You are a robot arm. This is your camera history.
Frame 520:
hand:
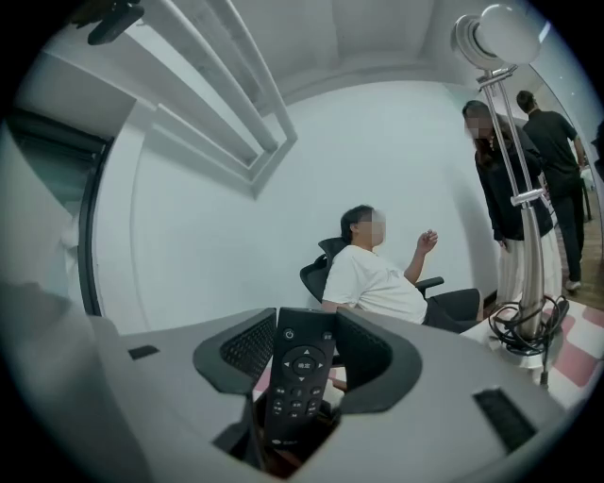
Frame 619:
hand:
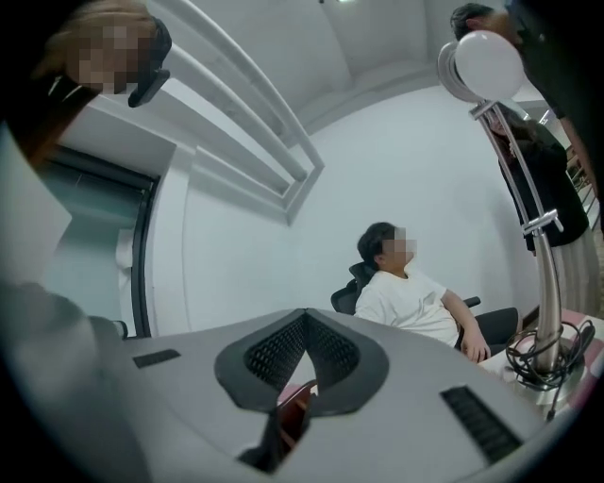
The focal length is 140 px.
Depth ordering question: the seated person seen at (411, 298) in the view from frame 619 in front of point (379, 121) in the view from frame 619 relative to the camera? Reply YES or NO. YES
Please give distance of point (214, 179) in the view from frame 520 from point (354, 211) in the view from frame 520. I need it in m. 0.863
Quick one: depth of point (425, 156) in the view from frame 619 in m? 0.871
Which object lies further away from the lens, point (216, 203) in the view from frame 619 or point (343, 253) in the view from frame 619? point (343, 253) in the view from frame 619
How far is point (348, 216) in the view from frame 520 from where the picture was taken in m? 0.765
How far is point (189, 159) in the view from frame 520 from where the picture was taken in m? 0.582
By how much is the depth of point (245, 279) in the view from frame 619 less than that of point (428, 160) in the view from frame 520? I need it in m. 0.170
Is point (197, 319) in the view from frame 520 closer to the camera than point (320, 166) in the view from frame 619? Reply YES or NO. YES
